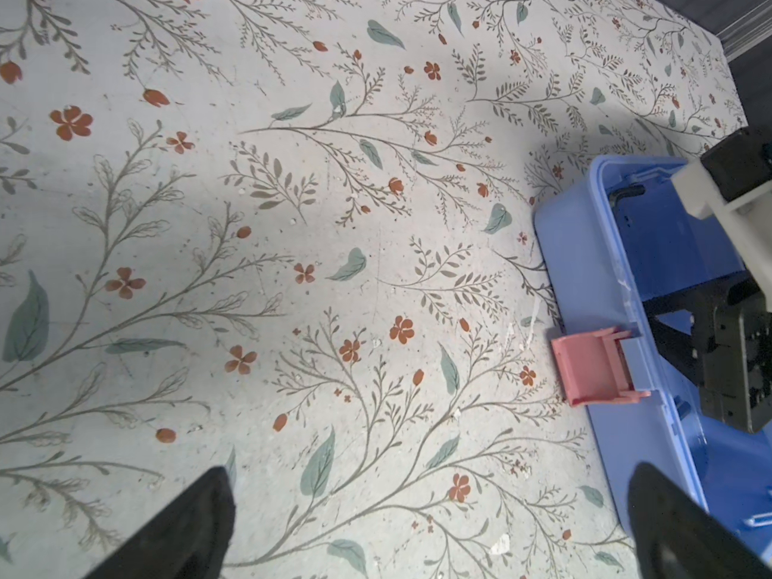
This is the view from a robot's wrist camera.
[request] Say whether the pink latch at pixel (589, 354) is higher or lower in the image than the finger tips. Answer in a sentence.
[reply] The pink latch at pixel (589, 354) is higher in the image.
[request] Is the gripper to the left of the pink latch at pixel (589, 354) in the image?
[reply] yes
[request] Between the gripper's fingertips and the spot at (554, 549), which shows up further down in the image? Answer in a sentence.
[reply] The spot at (554, 549) is further down in the image.
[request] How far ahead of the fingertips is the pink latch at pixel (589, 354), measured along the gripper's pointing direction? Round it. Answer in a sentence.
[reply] Counting only the direction the gripper points, the pink latch at pixel (589, 354) is ahead of the jaw tips by 7 inches.
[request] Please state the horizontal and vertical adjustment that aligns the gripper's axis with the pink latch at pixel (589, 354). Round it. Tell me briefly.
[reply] Go 5 inches right and 4 inches down.
